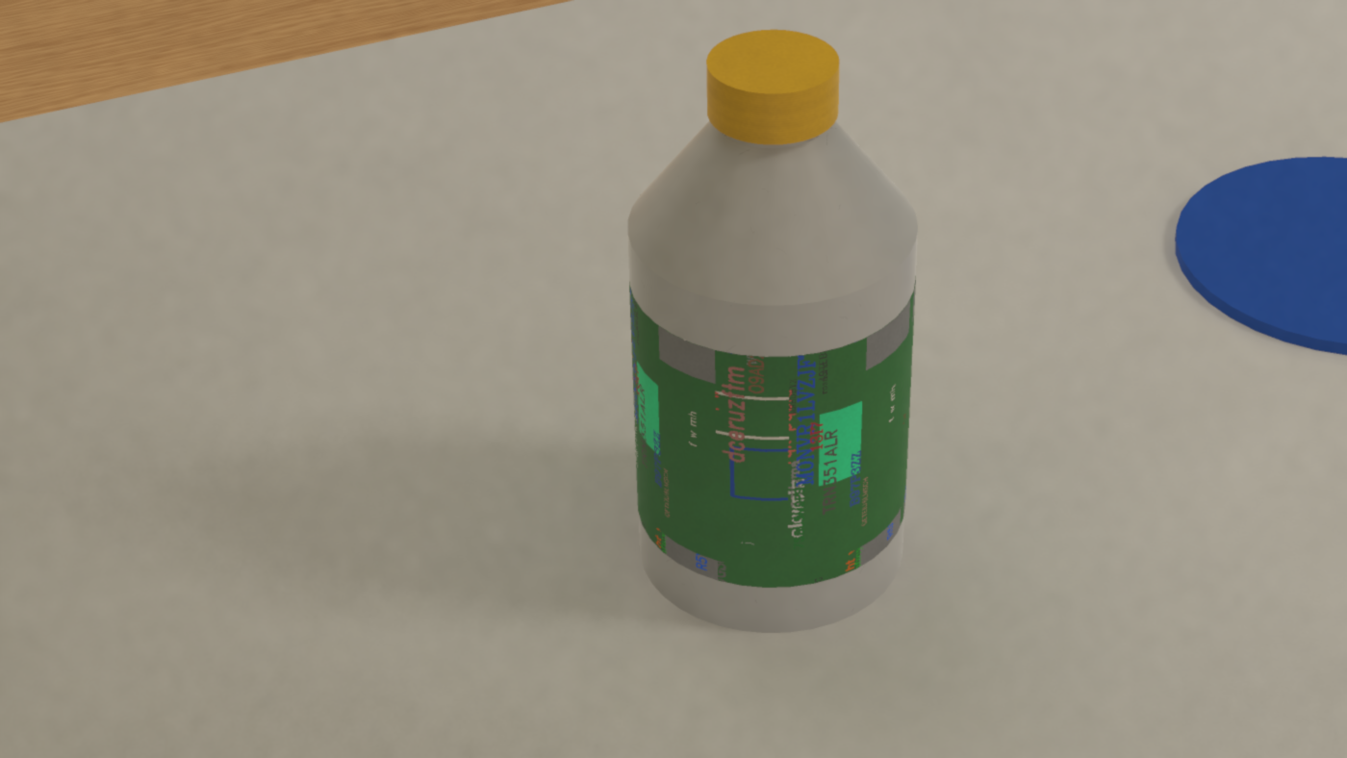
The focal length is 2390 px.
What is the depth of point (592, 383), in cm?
68.0
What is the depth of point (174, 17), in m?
2.18
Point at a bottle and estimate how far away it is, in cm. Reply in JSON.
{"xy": [772, 351], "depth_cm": 54.3}
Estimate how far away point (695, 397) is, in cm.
55.8
